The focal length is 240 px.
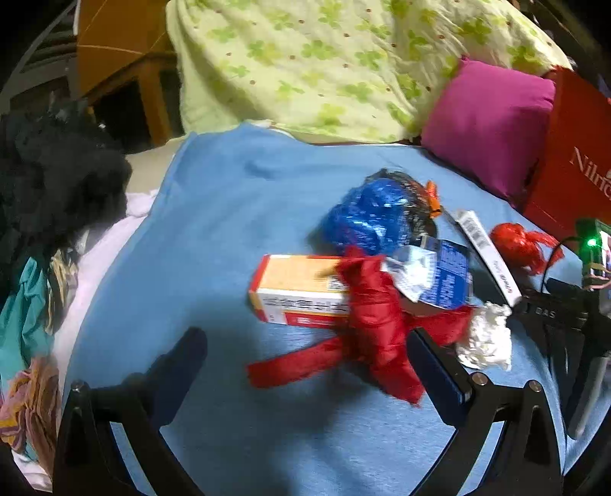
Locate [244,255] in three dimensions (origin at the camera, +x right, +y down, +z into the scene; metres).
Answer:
(-0.072, -0.007, 0.276)

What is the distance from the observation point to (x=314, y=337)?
195 millimetres

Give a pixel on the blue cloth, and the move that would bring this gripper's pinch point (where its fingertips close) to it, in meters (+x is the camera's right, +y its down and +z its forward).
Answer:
[214, 213], offset (-0.147, -0.114, 0.226)

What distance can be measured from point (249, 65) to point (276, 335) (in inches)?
33.51

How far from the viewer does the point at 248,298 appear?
22.9 centimetres

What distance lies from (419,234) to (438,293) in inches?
3.10

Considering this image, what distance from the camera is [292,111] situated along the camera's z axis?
63.3cm

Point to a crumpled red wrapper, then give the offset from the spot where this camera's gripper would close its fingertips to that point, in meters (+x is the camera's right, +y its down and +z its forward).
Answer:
(366, 327), offset (0.042, 0.009, 0.018)

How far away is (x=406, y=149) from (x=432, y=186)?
339mm

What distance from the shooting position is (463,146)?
391 mm

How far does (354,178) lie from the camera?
1.311 feet

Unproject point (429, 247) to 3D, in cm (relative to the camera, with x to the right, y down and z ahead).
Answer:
(11.9, -1.4, 20.3)

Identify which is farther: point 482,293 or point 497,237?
point 497,237

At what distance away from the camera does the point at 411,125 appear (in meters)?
0.668

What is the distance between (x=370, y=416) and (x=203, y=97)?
1.035 m

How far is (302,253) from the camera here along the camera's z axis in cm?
27.3

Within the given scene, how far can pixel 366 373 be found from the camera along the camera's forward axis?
16.6 centimetres

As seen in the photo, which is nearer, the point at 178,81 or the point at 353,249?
the point at 353,249

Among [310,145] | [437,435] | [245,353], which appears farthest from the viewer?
[310,145]

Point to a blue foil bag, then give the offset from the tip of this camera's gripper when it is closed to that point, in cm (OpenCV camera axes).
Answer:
(366, 221), offset (5.8, -7.3, 8.2)
